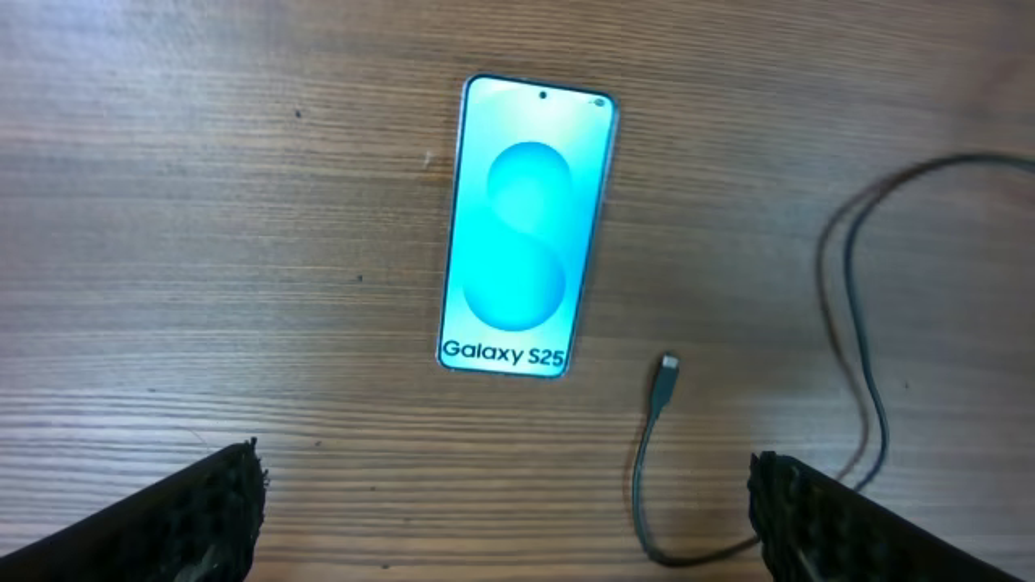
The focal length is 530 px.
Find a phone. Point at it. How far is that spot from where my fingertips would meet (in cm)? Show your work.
Where the fingertips would meet: at (513, 478), depth ~ 9.5 cm
Phone: at (537, 126), depth ~ 23.8 cm
Forward = object depth - fingertip depth = 23.8 - 9.5 = 14.3 cm
Right of the fingertips ~ 1.0 cm
Down from the fingertips ~ -10.9 cm
Distance = sqrt(forward**2 + right**2 + down**2) = sqrt(14.3**2 + 1.0**2 + (-10.9)**2) = 18.0 cm
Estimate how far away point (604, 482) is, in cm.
32.4
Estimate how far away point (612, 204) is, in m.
0.263
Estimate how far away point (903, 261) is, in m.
0.292
